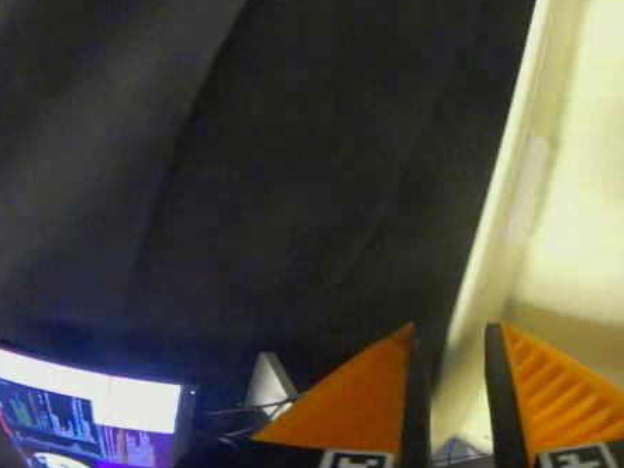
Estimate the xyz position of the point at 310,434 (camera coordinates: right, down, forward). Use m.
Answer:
(-0.004, 0.053, 0.098)

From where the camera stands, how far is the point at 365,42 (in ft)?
1.935

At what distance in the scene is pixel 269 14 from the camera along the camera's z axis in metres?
0.545

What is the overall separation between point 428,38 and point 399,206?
0.980 feet

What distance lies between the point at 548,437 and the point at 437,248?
0.691 metres

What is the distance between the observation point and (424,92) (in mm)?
641

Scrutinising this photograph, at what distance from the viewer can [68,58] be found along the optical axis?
1.651 feet

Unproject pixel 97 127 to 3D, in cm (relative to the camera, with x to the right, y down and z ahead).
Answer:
(-29.1, -13.7, 55.1)

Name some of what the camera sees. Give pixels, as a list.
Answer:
- screen (86, 433)

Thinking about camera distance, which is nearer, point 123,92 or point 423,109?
point 123,92

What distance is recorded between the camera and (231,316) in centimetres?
70.5

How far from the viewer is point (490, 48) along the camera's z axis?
635 millimetres

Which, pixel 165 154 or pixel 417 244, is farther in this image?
pixel 417 244

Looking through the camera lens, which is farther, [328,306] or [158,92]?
[328,306]

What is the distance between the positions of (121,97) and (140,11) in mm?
125

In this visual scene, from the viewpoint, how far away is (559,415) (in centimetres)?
9.2

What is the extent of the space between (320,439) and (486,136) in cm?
70.5

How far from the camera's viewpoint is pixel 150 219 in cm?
61.7
